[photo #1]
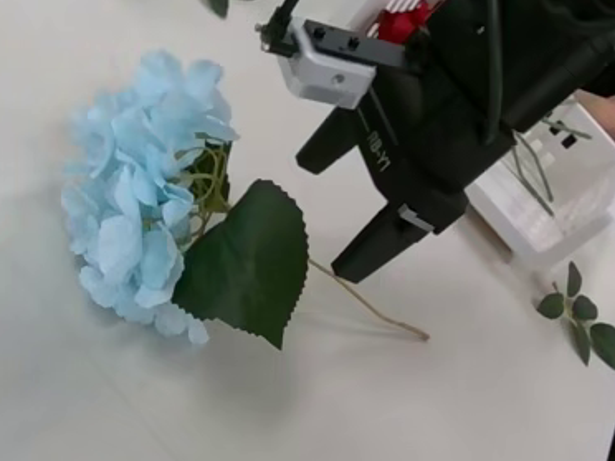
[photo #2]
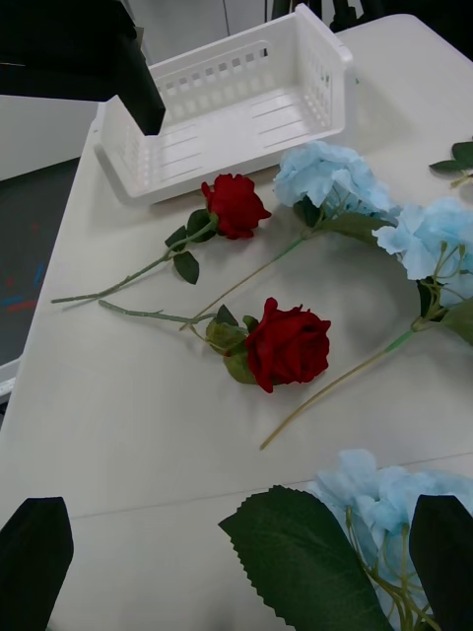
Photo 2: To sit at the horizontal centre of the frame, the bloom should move left.
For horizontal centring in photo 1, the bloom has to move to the right.
